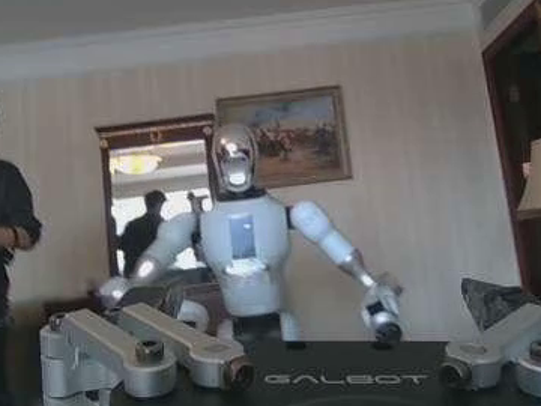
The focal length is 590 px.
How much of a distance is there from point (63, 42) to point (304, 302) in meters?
2.292

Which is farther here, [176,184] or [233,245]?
[176,184]

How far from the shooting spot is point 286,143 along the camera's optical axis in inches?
147.40

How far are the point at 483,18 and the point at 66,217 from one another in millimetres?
2922

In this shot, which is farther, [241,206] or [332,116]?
[332,116]

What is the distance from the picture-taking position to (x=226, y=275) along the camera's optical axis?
192.4cm

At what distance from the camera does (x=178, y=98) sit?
3.805 m

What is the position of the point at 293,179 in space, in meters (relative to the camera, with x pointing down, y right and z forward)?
(-0.150, 0.149, 3.724)

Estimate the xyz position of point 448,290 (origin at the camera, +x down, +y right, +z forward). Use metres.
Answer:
(0.543, 1.104, 3.652)

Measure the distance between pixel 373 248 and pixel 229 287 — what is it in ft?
6.313

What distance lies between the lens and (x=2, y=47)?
380.7 cm

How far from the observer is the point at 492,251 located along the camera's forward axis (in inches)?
144.04

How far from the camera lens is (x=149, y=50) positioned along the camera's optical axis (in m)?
3.833

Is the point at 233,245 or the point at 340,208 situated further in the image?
the point at 340,208

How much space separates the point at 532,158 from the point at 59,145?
2.812m

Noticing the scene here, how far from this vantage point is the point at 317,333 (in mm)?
3699

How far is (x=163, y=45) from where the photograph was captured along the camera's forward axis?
3.834 m

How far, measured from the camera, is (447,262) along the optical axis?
144.36 inches

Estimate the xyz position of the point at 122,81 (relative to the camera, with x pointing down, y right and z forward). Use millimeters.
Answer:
(-790, -961, 3823)

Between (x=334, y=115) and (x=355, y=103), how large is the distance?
0.536 feet

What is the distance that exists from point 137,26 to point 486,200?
2478 mm
